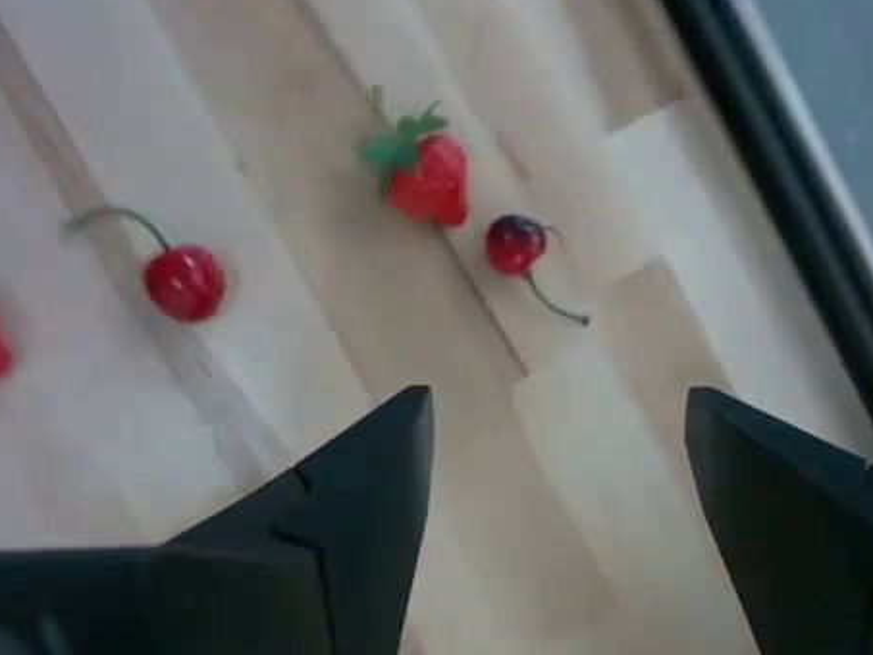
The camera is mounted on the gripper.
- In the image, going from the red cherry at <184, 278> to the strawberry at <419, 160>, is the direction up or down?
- up
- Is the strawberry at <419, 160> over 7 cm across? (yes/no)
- no
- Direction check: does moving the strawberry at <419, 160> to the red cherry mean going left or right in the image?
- left
